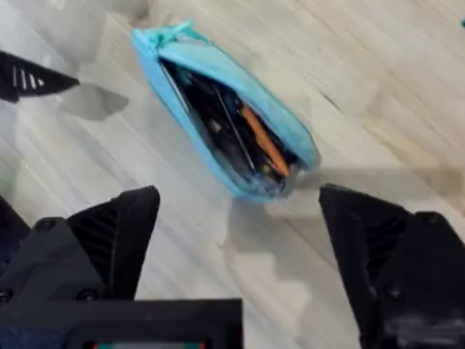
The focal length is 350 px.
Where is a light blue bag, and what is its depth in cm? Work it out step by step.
Position in the image: (172, 44)
Edge pixels: (145, 29), (293, 185)
Size in the image = √((293 - 145)² + (185 - 29)²) = 215 px
Real size ≈ 21.8 cm
Distance from the camera = focal length · real size / size in the image = 350 · 21.8 / 215 = 35.5 cm
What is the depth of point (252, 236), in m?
0.413
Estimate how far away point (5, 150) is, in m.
0.478
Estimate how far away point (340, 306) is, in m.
0.394
